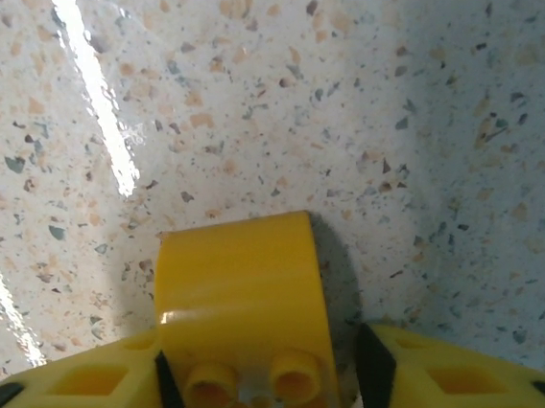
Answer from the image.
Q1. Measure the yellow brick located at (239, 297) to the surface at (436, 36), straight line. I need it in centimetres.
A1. It comes to 5.9 cm.

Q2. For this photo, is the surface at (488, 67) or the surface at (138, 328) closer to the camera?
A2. The surface at (488, 67) is closer to the camera.

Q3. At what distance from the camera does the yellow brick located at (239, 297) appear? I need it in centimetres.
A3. Depth: 7.0 cm.

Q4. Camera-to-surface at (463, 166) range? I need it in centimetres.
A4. Roughly 7.6 cm from the viewpoint.

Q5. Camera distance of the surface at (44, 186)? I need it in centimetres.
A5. Maybe 7.8 cm.

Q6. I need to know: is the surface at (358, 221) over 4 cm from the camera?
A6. Yes.

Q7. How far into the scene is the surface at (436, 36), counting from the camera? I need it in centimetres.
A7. 6.7 cm, roughly.

